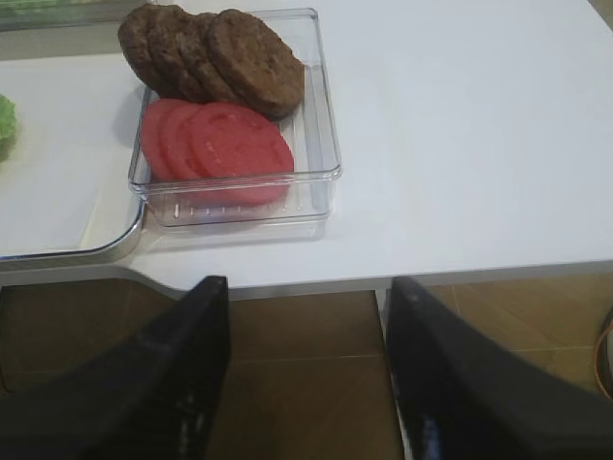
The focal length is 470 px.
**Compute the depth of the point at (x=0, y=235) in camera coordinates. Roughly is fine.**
About 33 cm.

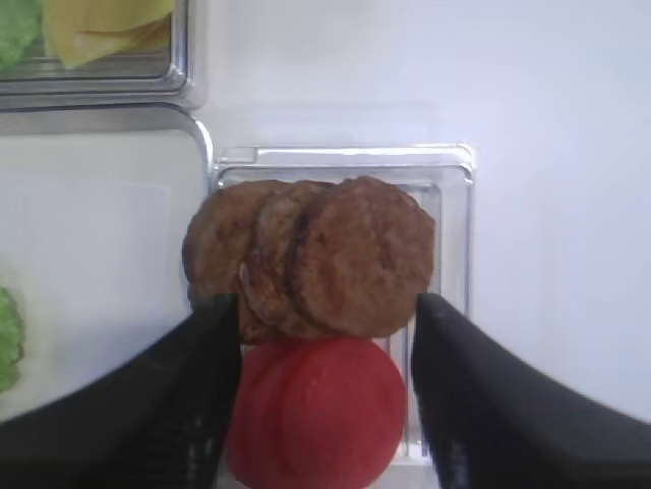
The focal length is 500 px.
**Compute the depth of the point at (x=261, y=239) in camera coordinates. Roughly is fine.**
About 24 cm.

